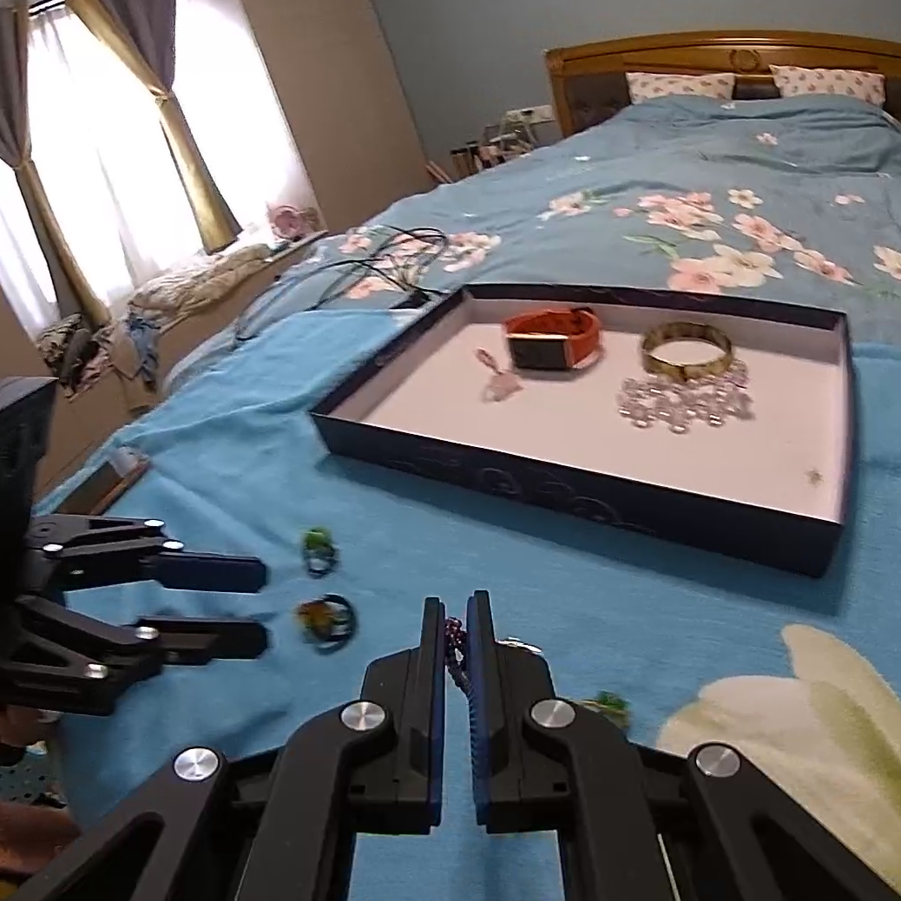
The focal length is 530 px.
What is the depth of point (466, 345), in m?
0.400
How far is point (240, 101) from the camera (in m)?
1.987
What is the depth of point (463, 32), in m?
1.953
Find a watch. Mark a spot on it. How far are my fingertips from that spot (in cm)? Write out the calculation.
Where the fingertips would meet: pixel (455, 629), depth ≈ 12.9 cm
Watch: pixel (570, 345), depth ≈ 32.0 cm
Ahead = object depth − fingertip depth = 32.0 − 12.9 = 19.1 cm
Right of the fingertips ≈ 7.4 cm
Down from the fingertips ≈ -12.2 cm
Total distance = √(ahead² + right² + down²) = √(19.1² + 7.4² + (-12.2)²) = 23.8 cm
